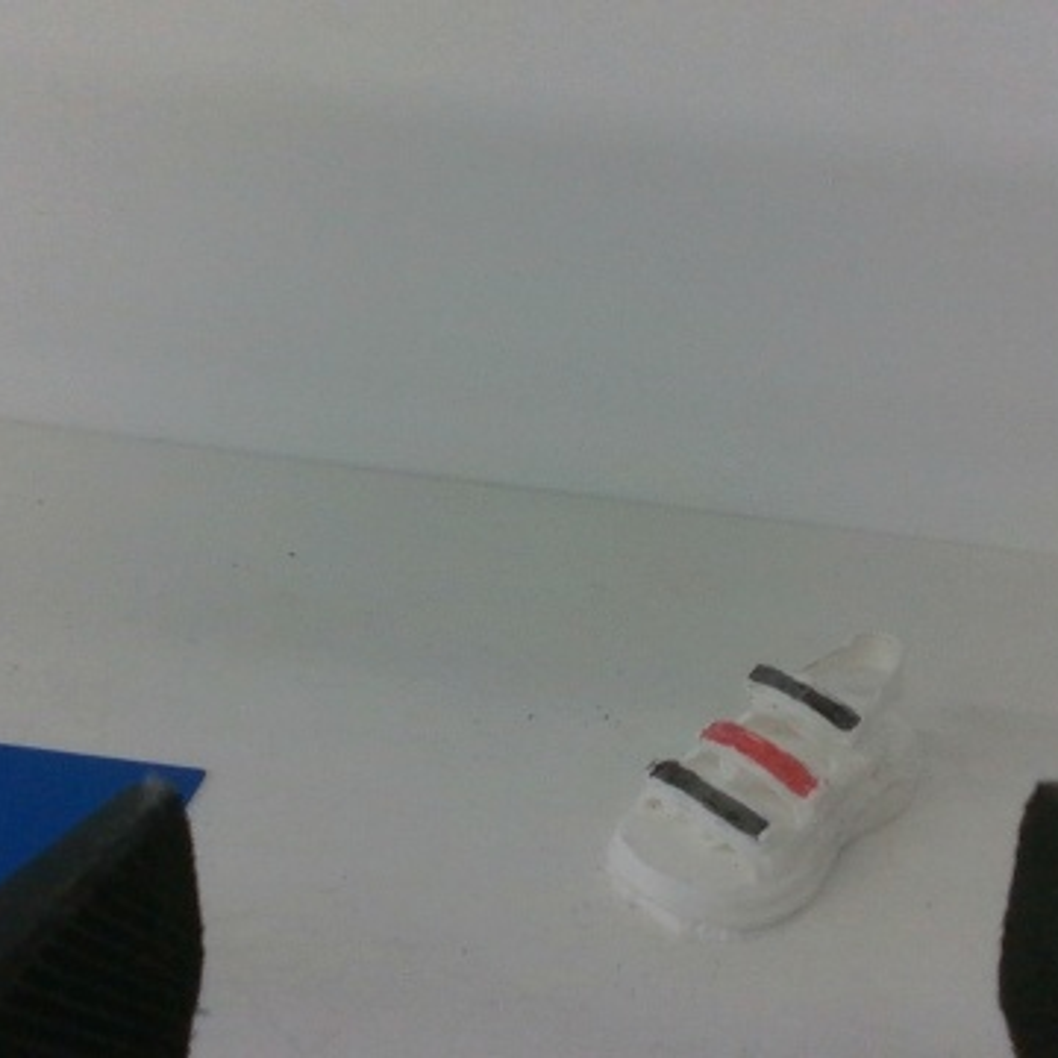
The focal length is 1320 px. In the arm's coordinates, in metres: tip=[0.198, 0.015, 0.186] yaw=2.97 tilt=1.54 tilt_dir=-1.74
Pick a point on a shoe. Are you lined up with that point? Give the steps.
Shoe: pixel (762, 794)
Spot straight below the gripper: below the picture
Offset right in the picture: about 0.066 m
Offset up in the picture: about 0.224 m
Picture right, in the arm's axes = (cos(yaw), sin(yaw)) = (cos(2.97), sin(2.97)) = (-0.985, 0.171)
Picture up, in the arm's axes = (-sin(yaw), cos(yaw)) = (-0.171, -0.985)
Move = offset right * picture right + offset up * picture up = 0.066 * (-0.985, 0.171) + 0.224 * (-0.171, -0.985) = (-0.103, -0.209) m
New position = tip + move = (0.198, 0.015) + (-0.103, -0.209) = (0.095, -0.194) m
Length of the move = sqrt((-0.103)^2 + (-0.209)^2) = 0.233 m
Lined up (within 0.02 m)? 0.233 >= 0.02, so no
